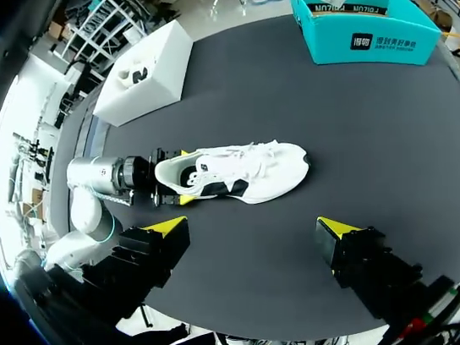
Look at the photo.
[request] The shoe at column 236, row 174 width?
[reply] 9.8 cm
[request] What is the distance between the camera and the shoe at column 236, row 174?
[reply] 29.9 cm
